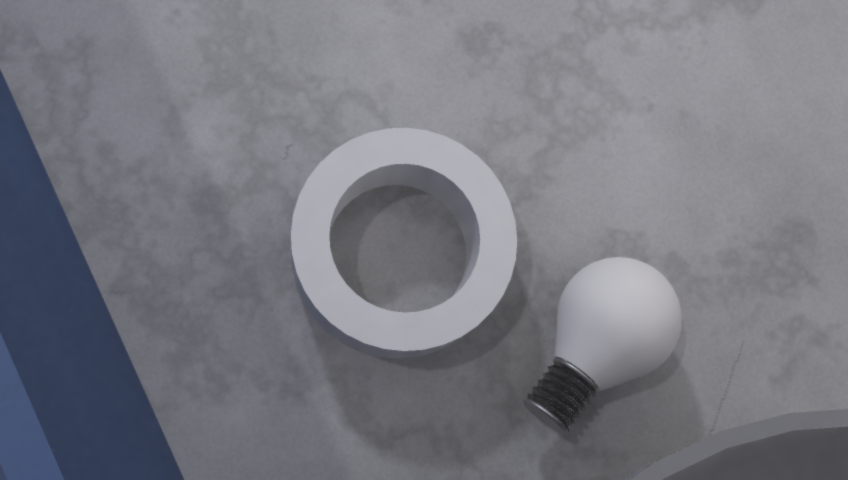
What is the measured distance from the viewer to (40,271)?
0.547ft

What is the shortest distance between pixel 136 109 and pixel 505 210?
8.7 cm

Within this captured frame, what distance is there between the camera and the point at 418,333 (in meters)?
0.226

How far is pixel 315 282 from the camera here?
8.86 inches

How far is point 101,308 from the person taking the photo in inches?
8.89

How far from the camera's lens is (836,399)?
0.832 ft

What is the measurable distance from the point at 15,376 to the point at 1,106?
11.2 centimetres

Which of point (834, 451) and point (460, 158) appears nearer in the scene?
point (834, 451)

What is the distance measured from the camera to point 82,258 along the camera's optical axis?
0.234m

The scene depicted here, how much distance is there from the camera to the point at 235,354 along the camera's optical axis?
0.239 metres

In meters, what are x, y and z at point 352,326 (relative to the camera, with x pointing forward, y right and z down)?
(0.224, -0.015, 0.018)

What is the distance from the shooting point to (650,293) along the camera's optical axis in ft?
0.742

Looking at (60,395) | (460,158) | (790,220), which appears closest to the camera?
(60,395)

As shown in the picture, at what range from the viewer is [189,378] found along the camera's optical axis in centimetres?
23.7

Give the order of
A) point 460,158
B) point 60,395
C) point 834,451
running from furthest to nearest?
point 460,158 → point 834,451 → point 60,395

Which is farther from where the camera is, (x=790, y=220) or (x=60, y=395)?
(x=790, y=220)

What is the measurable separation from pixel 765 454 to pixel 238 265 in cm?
11.8

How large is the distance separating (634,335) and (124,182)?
11.7 centimetres

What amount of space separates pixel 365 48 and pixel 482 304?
7.0 centimetres

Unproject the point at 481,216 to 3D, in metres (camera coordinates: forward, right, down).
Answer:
(0.232, 0.012, -0.005)

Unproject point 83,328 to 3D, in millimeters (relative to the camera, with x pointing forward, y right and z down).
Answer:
(185, -58, 15)

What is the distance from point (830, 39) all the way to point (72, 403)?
0.209 metres

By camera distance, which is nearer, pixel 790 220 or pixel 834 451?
pixel 834 451
